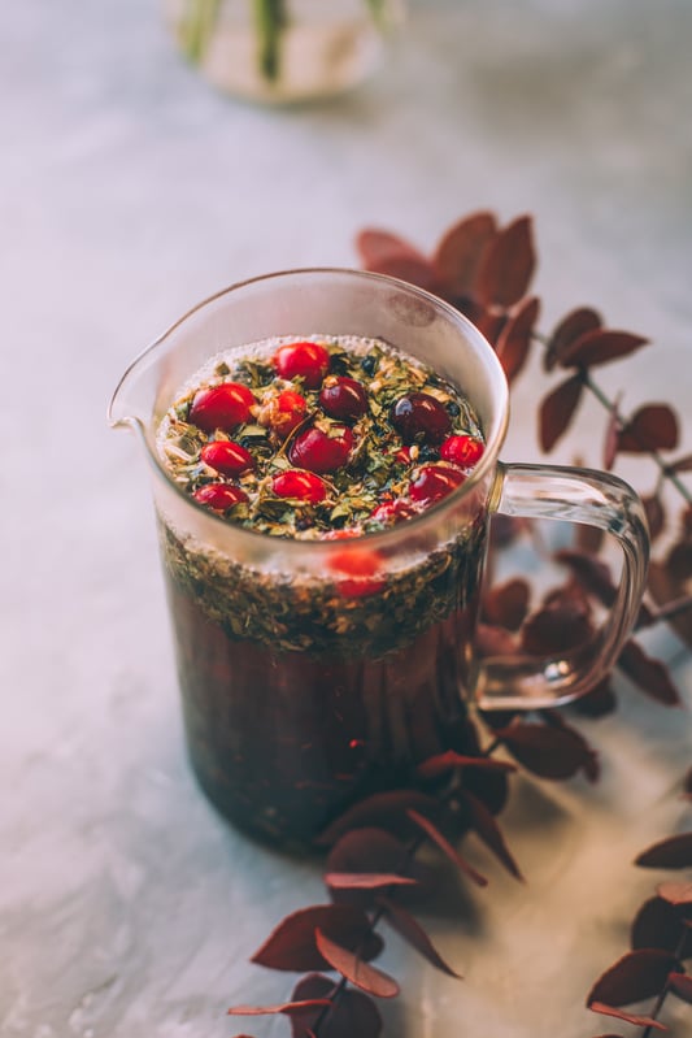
**Question:** In this picture, how far from the camera is the glass handle? I need it in cm. Format: JSON
**Answer:** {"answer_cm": 52.1}

**Question:** What's the distance from my viewpoint to the spot at (343, 390)? I need it in cm. Format: JSON
**Answer:** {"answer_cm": 50.3}

**Question:** How far is the cranberry garnish @ (221, 407) from where the picture was taken? I need it in cm. Format: JSON
**Answer:** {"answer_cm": 50.2}

**Question:** Need to know the nearer one: the spot at (542, 860) or the herb infused drink. Format: JSON
**Answer:** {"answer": "herb infused drink"}

**Question:** distance from camera to the red eucalyptus leaf @ (303, 937)? I need it in cm. Format: JSON
**Answer:** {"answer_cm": 50.6}

